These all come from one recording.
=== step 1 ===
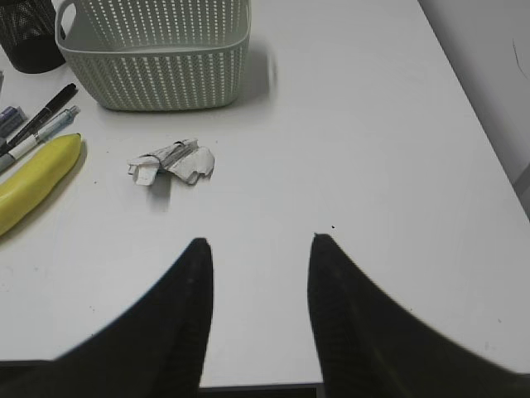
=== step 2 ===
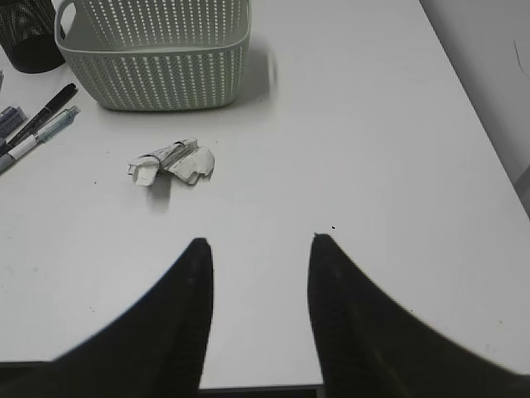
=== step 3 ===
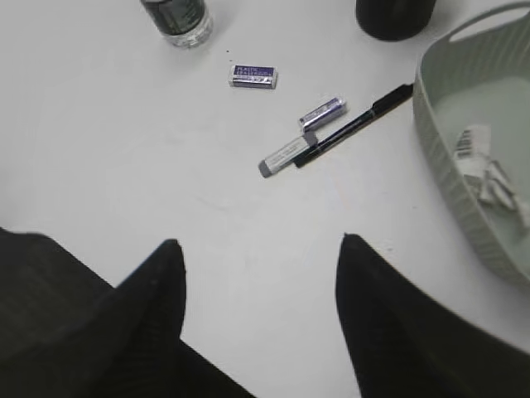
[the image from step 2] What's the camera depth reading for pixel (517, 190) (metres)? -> 0.438
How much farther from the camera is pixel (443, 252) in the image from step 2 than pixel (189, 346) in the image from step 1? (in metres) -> 0.287
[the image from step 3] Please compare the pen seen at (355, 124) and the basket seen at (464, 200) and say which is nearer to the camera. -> basket
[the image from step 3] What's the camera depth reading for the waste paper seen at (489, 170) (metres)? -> 0.338
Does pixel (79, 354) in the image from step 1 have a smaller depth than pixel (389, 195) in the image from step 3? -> Yes
